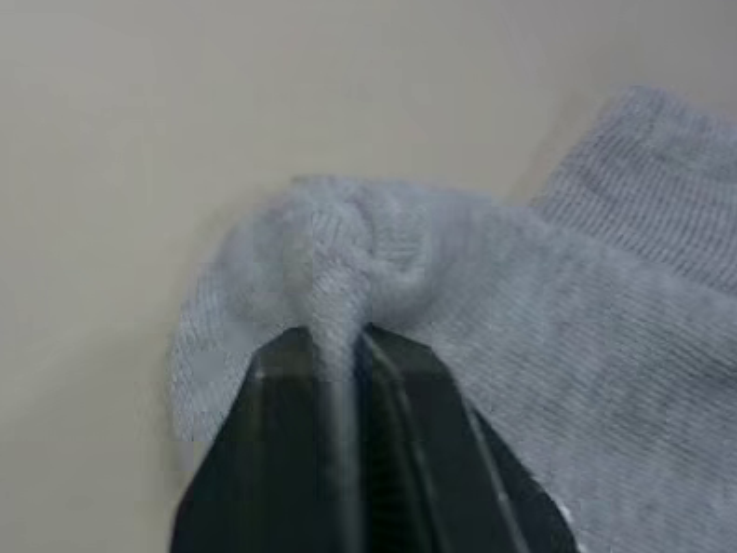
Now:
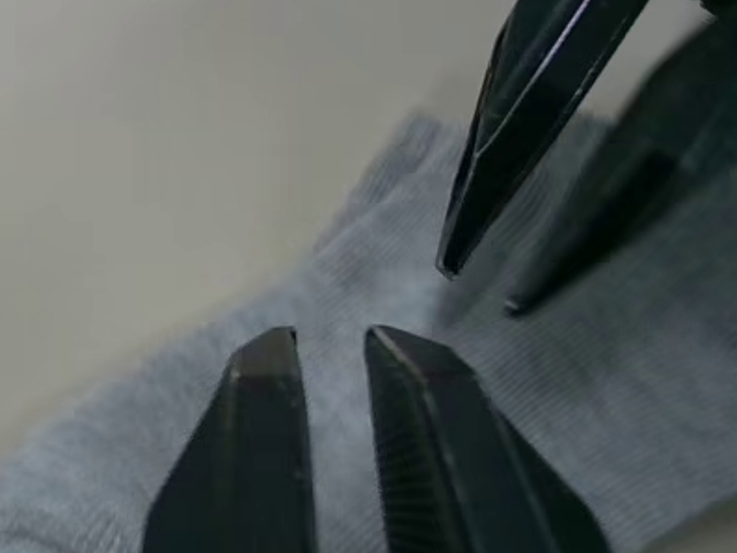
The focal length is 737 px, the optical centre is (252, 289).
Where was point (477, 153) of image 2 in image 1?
moved
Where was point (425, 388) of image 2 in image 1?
on the gripper
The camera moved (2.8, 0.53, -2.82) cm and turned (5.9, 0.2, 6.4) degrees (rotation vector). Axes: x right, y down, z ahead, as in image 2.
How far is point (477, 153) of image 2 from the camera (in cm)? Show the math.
Same point in image 1: it moved, so can't triangulate
Depth by eye ~ 11.8 cm
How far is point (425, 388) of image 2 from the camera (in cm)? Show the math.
Same point in image 1: it moves with the camera, so can't triangulate
Depth by eye ~ 7.4 cm
